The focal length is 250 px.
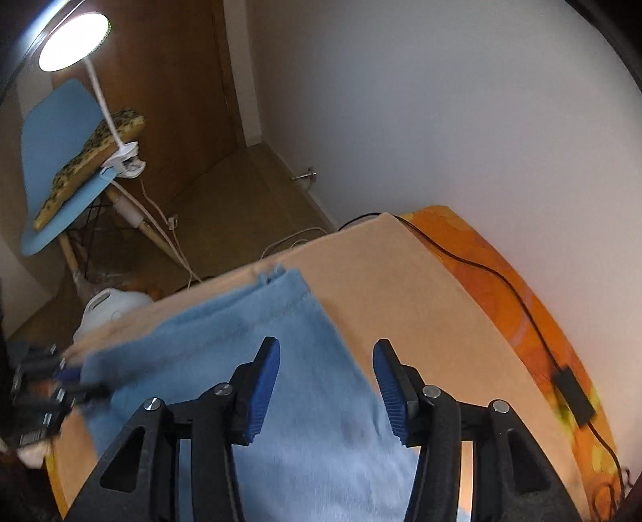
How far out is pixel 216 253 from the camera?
81.1 cm

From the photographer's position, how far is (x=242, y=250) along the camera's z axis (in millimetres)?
811

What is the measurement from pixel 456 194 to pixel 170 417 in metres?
0.371

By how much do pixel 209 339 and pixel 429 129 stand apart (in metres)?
0.378

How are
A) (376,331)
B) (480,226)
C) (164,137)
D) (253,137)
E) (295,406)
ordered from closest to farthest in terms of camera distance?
(295,406), (376,331), (480,226), (164,137), (253,137)

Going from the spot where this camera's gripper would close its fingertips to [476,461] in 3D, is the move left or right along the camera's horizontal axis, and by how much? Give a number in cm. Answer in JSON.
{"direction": "right", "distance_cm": 4.1}

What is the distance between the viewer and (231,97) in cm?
98.7

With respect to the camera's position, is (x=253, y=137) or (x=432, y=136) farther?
(x=253, y=137)

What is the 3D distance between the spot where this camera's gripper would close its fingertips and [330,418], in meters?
0.060

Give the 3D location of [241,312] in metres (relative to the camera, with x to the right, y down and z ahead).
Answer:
(-0.070, 0.029, 0.203)

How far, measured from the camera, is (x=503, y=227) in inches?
9.47

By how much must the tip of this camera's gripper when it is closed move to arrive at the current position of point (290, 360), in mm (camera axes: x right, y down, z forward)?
(-25, 24, 49)

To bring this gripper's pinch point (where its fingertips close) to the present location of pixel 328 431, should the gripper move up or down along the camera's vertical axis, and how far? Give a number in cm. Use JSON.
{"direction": "down", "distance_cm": 6.4}

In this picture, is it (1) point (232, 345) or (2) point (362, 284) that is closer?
(1) point (232, 345)

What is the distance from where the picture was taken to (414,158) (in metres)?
0.347

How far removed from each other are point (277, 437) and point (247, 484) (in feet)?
0.137

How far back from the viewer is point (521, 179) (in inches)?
7.61

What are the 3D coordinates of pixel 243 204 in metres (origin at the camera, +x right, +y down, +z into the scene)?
(-0.340, -0.315, 0.990)

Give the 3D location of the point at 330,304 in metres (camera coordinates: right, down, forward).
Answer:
(0.006, 0.022, 0.215)

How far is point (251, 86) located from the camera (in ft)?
3.227

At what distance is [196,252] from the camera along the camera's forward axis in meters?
0.824

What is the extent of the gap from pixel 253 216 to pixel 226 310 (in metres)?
0.803

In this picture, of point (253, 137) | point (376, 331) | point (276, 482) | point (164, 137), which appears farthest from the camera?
point (253, 137)

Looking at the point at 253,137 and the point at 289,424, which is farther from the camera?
the point at 253,137

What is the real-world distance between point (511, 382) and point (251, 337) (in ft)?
0.744

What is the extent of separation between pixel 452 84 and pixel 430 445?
1.165 ft

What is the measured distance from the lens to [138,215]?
0.564m
